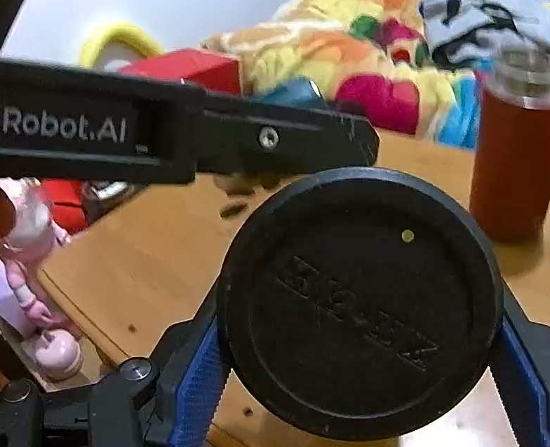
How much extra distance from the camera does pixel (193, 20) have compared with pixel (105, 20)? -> approximately 308 millimeters
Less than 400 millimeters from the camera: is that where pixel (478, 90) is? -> no
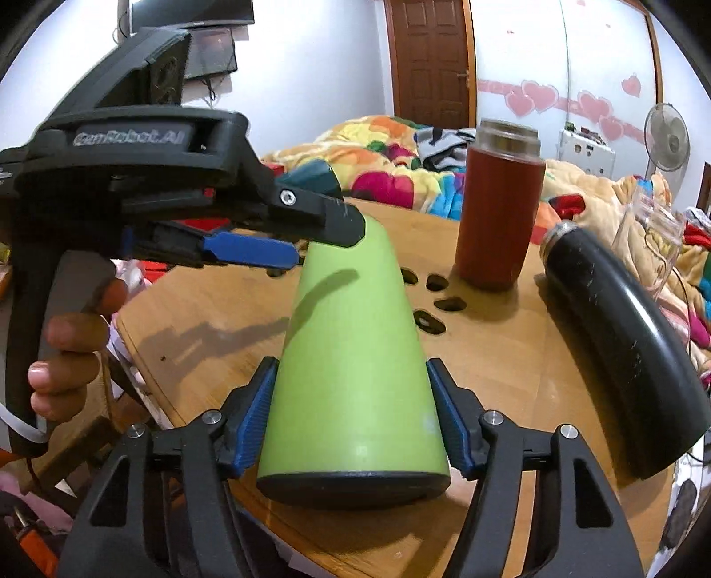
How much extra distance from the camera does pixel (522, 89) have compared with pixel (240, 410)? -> approximately 1154 millimeters
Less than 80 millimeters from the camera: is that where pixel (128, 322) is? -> no
